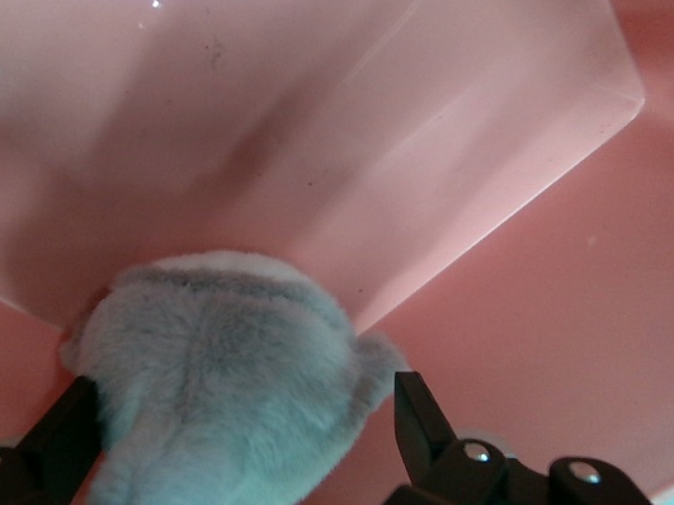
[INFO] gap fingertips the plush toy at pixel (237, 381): 3.0cm
